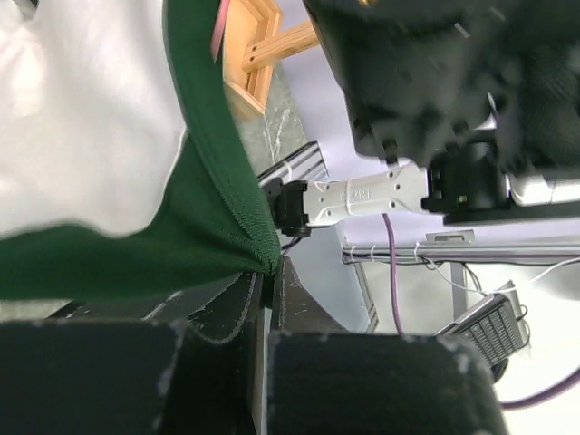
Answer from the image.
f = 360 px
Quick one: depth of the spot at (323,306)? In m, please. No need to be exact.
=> That's 0.82 m.
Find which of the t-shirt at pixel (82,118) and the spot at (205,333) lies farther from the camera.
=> the t-shirt at pixel (82,118)
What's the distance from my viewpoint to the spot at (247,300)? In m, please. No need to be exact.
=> Maybe 0.09 m.
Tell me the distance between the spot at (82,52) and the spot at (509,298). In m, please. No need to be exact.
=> 0.72 m or so.
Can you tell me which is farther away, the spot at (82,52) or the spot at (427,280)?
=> The more distant is the spot at (427,280).
